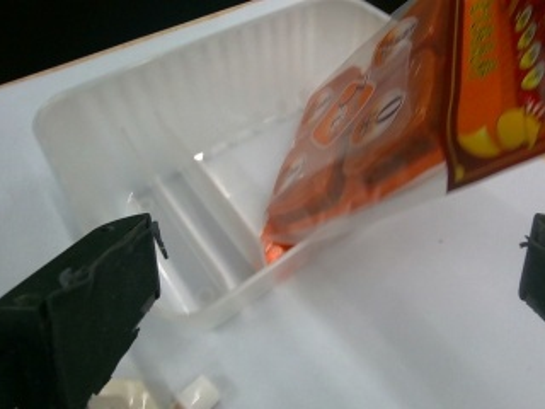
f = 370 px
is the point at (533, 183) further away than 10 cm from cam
yep

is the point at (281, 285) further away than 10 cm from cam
yep

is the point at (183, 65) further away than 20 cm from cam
yep

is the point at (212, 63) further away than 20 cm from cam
yep

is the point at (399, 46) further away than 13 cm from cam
yep

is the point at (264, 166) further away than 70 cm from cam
nope

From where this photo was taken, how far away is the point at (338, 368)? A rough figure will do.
around 21 cm

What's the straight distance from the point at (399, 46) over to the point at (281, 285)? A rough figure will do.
around 16 cm

